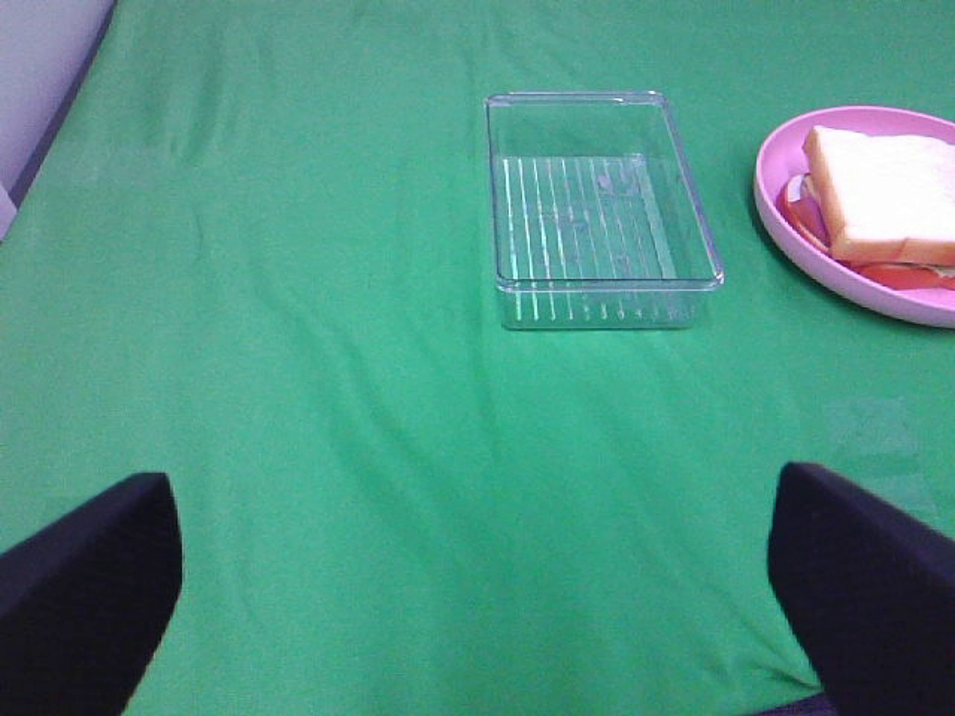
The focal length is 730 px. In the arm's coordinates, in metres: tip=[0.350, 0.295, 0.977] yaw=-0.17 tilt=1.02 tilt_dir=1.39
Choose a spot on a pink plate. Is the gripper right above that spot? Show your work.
Pink plate: at (930, 306)
Spot straight below the gripper: below the picture
Offset right in the picture ≈ 0.281 m
Offset up in the picture ≈ 0.232 m
Picture right, in the arm's axes = (cos(yaw), sin(yaw)) = (cos(-0.17), sin(-0.17)) = (0.986, -0.169)
Picture up, in the arm's axes = (-sin(yaw), cos(yaw)) = (0.169, 0.986)
Move = offset right · picture right + offset up · picture up = 0.281 · (0.986, -0.169) + 0.232 · (0.169, 0.986) = (0.316, 0.181) m
Goal = tip + move = (0.350, 0.295) + (0.316, 0.181) = (0.666, 0.476) m
Distance to move = √(0.316² + 0.181²) = 0.364 m
Lined up (within 0.02 m)? 0.364 ≥ 0.02, so no
